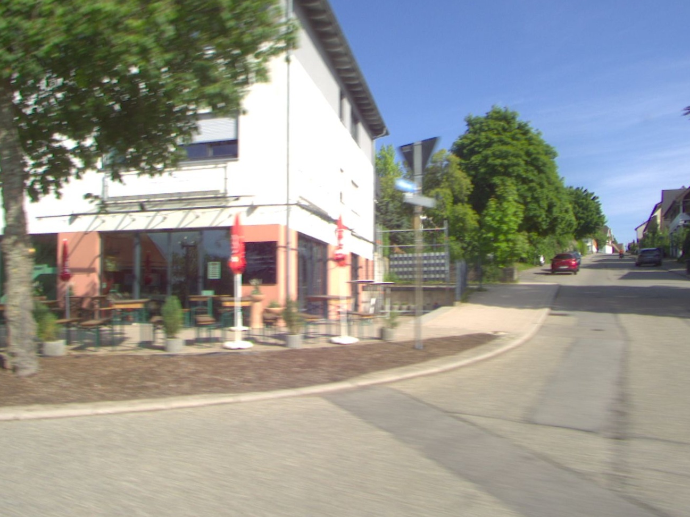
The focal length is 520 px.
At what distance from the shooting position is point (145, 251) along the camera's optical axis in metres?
17.3

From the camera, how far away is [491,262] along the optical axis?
29.2 meters

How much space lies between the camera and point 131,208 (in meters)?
13.9

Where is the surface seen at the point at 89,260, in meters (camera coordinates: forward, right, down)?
(14.00, -7.04, 0.04)

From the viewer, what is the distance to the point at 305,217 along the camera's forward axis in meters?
14.8

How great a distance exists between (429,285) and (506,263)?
4654 mm

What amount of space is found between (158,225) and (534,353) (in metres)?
9.66

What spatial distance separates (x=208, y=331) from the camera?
30.9 ft

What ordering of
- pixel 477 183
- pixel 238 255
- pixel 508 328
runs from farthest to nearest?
pixel 477 183 → pixel 508 328 → pixel 238 255

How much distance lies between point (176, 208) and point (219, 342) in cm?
567

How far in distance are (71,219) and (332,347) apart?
957 cm

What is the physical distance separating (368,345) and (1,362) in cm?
563

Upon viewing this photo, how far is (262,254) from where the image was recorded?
12.8 metres

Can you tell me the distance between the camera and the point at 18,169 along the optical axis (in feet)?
21.9

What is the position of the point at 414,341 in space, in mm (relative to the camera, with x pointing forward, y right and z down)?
(9568, 1252, 1463)

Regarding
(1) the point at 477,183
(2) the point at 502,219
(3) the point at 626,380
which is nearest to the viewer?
(3) the point at 626,380

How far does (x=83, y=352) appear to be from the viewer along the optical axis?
800 cm

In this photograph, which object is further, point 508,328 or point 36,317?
point 508,328

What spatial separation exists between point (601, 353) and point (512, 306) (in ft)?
24.6

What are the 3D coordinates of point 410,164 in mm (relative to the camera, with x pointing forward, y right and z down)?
(9231, 1136, -1569)

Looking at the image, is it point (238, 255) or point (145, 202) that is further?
point (145, 202)

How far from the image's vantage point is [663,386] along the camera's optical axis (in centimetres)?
683

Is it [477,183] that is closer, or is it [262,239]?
[262,239]
